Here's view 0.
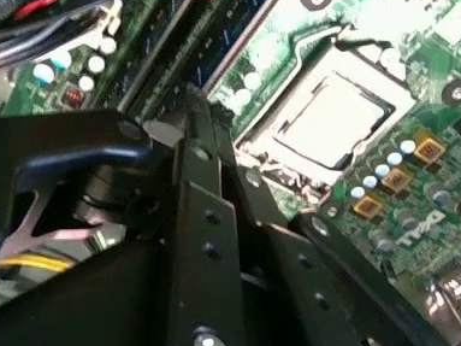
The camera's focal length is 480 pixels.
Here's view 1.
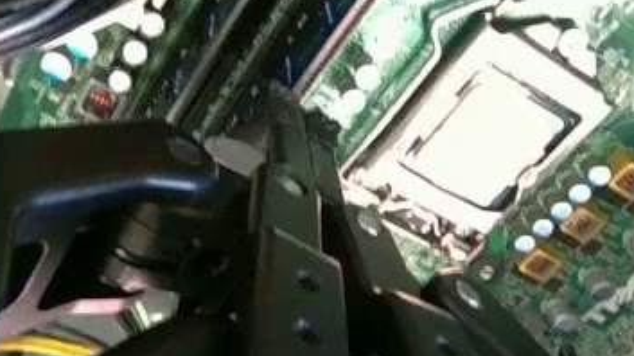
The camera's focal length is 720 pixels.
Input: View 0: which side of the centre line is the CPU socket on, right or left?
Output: right
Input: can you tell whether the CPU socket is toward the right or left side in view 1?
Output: right
